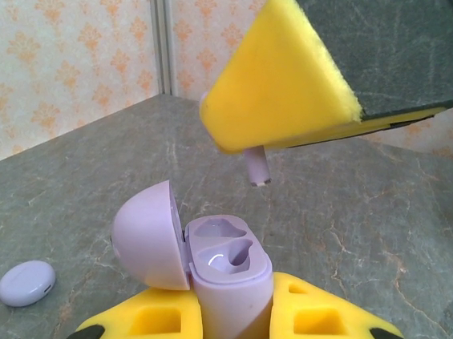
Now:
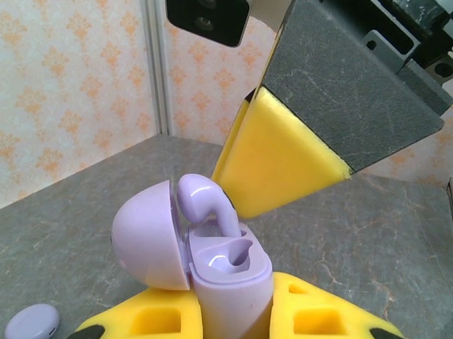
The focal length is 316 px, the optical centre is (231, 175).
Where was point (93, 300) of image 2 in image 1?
[91, 260]
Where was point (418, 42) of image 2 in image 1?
moved
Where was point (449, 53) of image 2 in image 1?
moved
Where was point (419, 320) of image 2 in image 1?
[431, 292]
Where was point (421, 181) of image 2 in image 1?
[434, 153]
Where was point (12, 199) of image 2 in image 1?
[6, 154]
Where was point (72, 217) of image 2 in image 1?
[69, 174]
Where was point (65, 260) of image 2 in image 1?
[61, 217]
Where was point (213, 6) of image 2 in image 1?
moved
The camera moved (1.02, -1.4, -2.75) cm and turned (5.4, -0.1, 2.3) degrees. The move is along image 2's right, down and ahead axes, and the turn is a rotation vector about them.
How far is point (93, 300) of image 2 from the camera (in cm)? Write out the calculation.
In image 1: (91, 260)
Lens distortion: small
With the camera's turn undone = (91, 260) rotated by (-5.4, 0.1, -2.3) degrees = (91, 299)
Parallax in x = 91 - 93 = -2 px, too small to triangulate
Depth by eye: about 37.4 cm
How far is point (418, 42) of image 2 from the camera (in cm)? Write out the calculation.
In image 1: it moved, so can't triangulate
Depth by eye: about 10.1 cm
